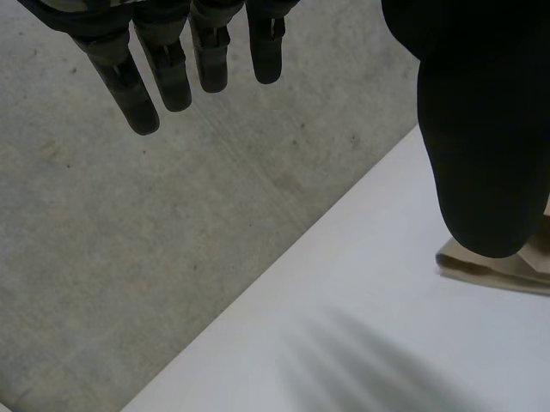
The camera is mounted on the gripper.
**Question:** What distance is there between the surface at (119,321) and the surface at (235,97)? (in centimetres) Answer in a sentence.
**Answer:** Measured point to point, the surface at (119,321) and the surface at (235,97) are 46.1 centimetres apart.

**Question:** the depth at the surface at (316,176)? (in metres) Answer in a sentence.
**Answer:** The range from the camera to the surface at (316,176) is 0.698 metres.

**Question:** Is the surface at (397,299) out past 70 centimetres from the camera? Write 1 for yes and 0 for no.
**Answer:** 0

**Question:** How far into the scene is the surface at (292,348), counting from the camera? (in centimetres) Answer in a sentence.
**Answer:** In camera coordinates, the surface at (292,348) has a depth of 39.8 centimetres.

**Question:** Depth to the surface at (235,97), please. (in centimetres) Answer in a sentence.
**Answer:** From the viewpoint of this photo, the surface at (235,97) is 64.4 centimetres away.

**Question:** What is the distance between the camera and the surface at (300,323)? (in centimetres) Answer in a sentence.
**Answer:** The surface at (300,323) sits 42.8 centimetres from the camera.

